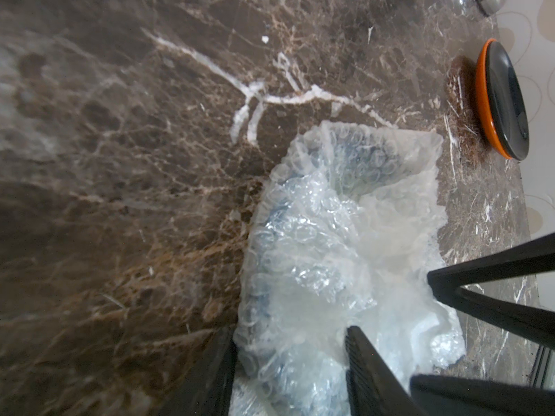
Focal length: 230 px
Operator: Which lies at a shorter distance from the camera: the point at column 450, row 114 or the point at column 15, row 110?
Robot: the point at column 15, row 110
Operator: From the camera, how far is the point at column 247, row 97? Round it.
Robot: 11cm
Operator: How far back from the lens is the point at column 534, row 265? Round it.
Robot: 10cm
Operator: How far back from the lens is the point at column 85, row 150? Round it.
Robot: 8cm
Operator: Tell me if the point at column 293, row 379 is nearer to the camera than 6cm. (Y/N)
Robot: N
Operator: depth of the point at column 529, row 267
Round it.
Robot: 10cm
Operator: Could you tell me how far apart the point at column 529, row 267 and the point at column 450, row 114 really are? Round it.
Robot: 20cm
